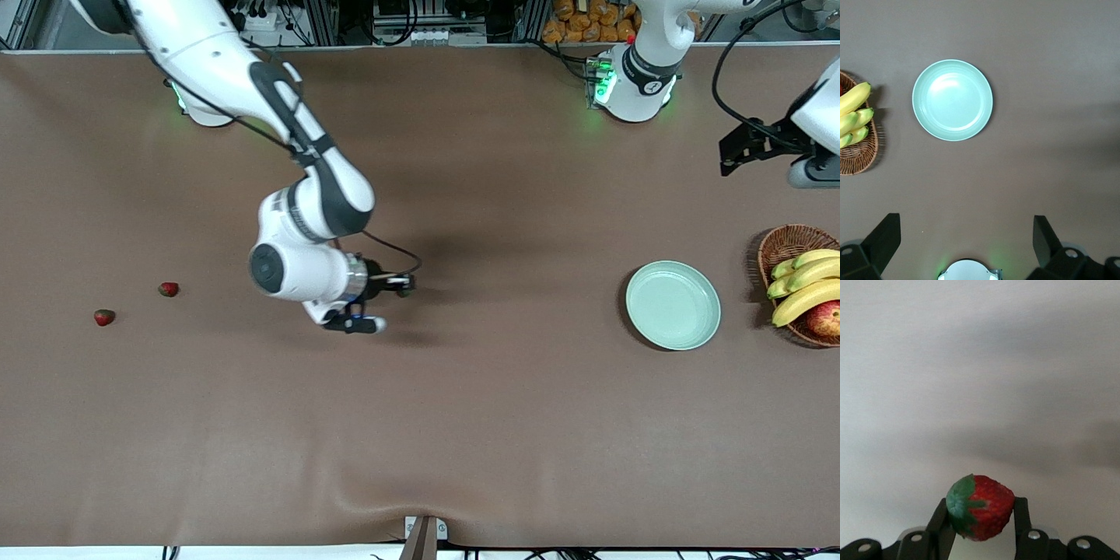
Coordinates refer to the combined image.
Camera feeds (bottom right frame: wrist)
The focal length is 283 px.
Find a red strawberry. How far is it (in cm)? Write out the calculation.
Position in the image: (980, 506)
Opposite edges: (947, 493), (1007, 522)
Size in the image = √((1007 − 947)² + (522 − 493)²) = 67 px
True size ≈ 3.3 cm
Distance = focal length × true size / size in the image = 283 × 3.3 / 67 = 13.9 cm
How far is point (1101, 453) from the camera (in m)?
0.207
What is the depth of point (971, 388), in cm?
24.1
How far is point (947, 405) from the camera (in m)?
0.262
